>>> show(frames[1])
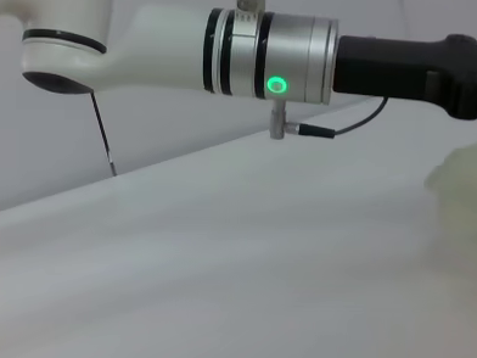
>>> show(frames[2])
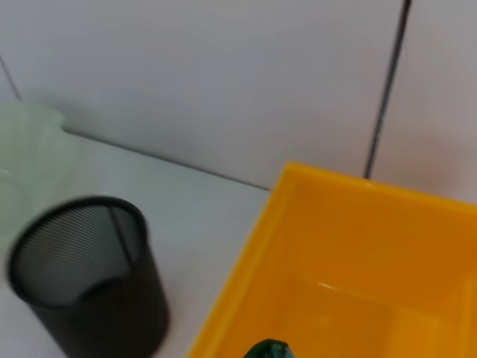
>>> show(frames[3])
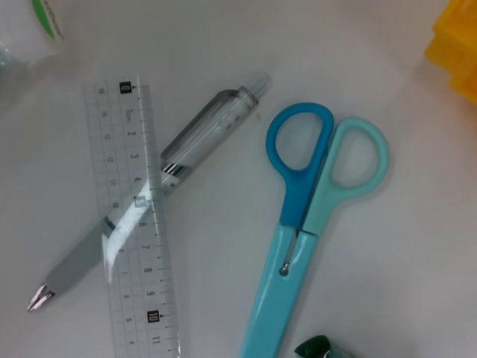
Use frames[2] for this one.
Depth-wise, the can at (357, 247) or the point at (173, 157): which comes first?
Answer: the can at (357, 247)
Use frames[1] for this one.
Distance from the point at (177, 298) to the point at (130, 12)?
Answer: Close to 0.382 m.
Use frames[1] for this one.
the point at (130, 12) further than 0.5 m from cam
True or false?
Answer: True.
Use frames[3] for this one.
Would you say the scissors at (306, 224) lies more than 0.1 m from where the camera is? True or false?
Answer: True.
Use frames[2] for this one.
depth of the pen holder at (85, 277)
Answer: Close to 0.342 m.
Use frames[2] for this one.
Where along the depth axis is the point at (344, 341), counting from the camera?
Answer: Approximately 0.327 m.
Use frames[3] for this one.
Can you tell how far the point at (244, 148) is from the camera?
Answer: Looks like 0.204 m.
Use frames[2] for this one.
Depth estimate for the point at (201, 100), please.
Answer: I'd say 0.398 m.
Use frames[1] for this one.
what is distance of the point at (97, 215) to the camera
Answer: Close to 0.773 m.
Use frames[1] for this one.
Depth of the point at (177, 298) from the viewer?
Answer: Approximately 0.571 m.
